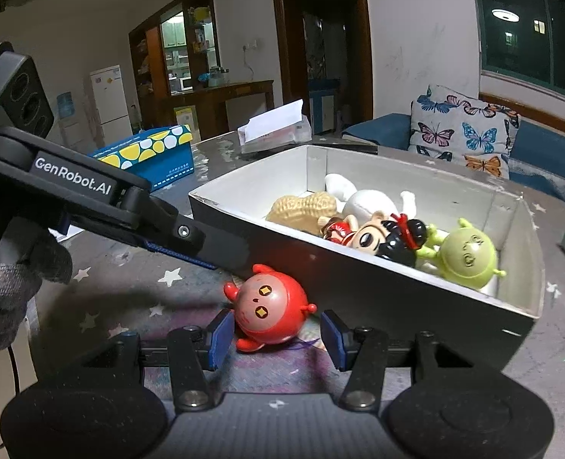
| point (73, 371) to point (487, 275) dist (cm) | 22.7 |
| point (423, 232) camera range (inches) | 6.8 |
